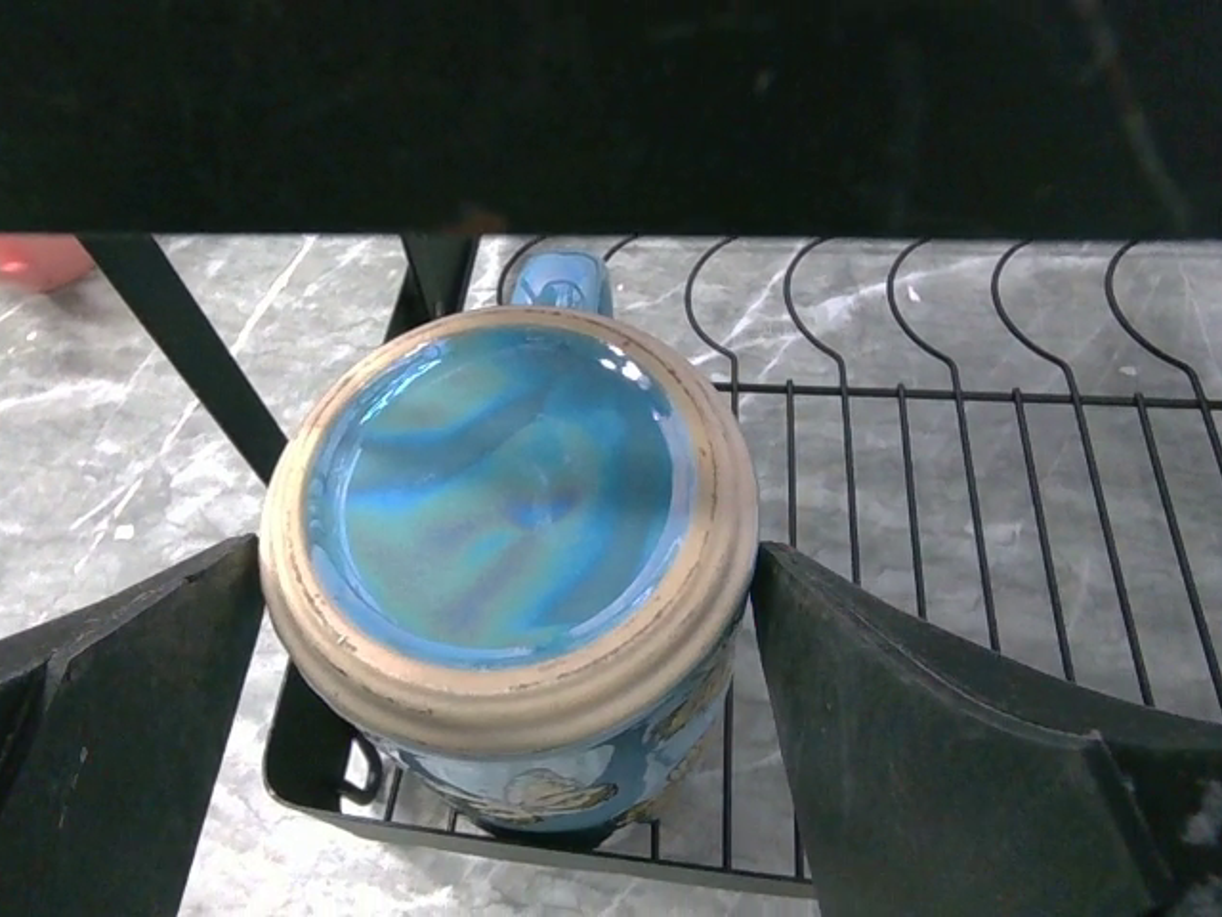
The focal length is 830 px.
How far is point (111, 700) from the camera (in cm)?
9.7
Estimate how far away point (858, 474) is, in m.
0.283
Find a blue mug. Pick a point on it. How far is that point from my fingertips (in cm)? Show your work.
Where the fingertips would meet: pixel (504, 559), depth: about 14.9 cm
Blue mug: pixel (505, 497), depth: about 13.3 cm
Ahead = object depth - fingertip depth = 13.3 - 14.9 = -1.6 cm
Right of the fingertips: about 0.1 cm
Down from the fingertips: about -1.2 cm
Total distance = sqrt(ahead^2 + right^2 + down^2) = sqrt((-1.6)^2 + 0.1^2 + (-1.2)^2) = 2.0 cm
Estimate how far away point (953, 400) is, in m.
0.293
